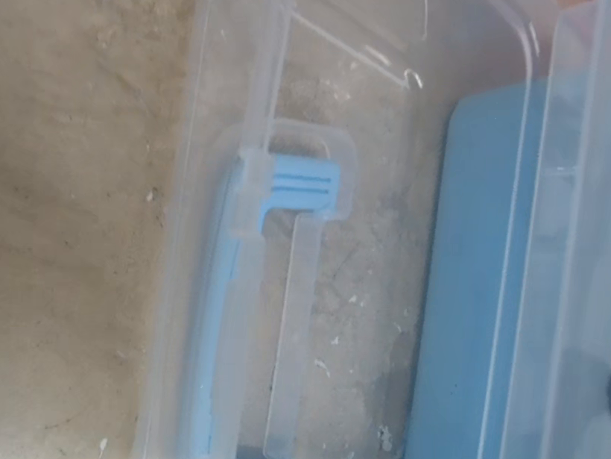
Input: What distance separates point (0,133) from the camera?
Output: roughly 0.124 metres
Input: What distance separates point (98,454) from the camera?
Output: roughly 0.144 metres
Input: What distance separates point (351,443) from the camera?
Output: roughly 0.243 metres
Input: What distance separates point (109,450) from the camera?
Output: roughly 0.147 metres
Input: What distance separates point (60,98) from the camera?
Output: roughly 0.137 metres
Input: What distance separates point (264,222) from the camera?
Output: roughly 0.200 metres
